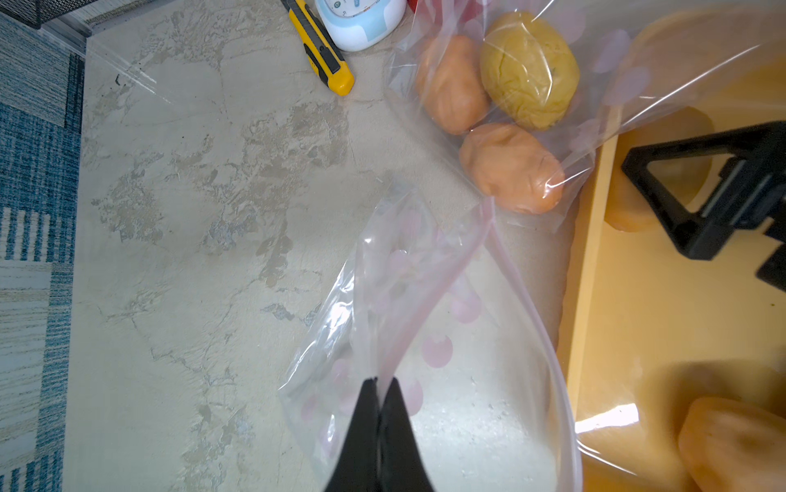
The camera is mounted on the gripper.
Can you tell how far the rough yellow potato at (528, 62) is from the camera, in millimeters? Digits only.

198

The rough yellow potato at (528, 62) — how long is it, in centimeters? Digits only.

8.3

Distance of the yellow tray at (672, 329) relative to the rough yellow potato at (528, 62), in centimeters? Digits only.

23.7

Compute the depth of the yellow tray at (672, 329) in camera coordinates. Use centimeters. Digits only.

23.0

